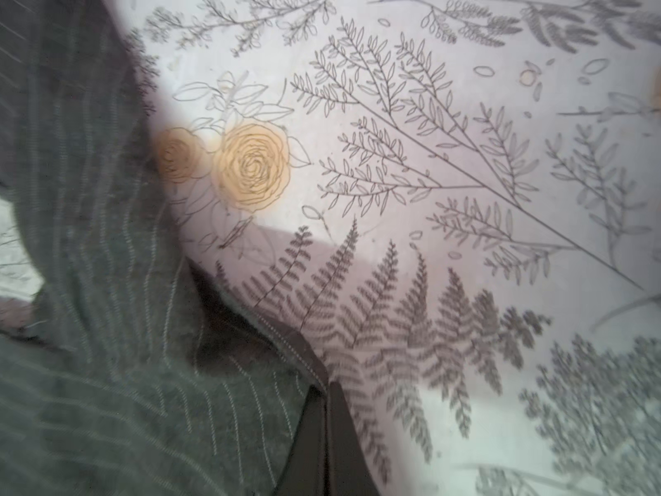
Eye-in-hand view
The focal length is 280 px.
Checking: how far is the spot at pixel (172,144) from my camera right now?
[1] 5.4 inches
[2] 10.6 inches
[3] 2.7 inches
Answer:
[1]
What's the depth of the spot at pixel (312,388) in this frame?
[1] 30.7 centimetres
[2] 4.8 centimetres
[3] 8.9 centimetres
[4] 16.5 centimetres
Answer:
[3]
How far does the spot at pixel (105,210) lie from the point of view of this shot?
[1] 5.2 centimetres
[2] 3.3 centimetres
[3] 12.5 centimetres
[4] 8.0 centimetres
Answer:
[3]
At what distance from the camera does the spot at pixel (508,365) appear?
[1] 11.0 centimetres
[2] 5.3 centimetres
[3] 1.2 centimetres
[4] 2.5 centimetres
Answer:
[1]
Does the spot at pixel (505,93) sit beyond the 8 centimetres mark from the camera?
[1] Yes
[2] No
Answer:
[1]
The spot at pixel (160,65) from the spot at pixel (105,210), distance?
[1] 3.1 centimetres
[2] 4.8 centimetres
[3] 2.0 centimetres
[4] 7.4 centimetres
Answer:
[4]
